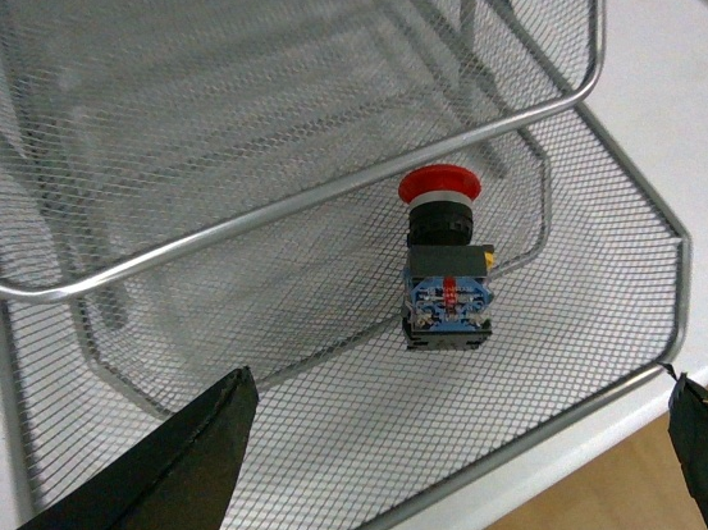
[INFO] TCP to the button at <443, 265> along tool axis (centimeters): 11.1
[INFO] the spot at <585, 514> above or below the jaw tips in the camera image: below
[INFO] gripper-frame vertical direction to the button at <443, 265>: down
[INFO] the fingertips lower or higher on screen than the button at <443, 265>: lower
